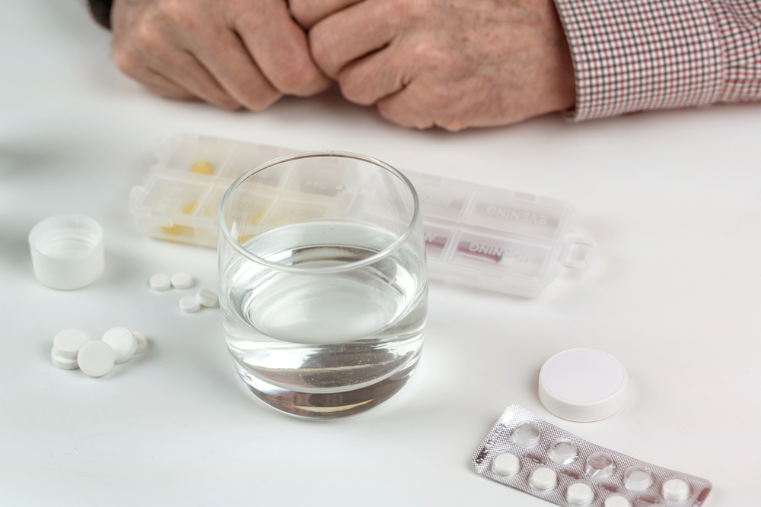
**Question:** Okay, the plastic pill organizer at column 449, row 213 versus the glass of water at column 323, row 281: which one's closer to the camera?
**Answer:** The glass of water.

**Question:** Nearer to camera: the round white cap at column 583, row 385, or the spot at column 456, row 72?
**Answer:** The round white cap at column 583, row 385.

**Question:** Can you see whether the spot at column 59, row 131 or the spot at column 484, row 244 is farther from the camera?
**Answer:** The spot at column 59, row 131.

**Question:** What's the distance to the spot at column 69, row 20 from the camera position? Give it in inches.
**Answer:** 26.8 in.

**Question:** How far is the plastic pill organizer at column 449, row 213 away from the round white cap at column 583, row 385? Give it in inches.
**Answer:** 4.4 in.

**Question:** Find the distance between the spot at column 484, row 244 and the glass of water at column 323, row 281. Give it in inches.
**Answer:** 3.7 in.

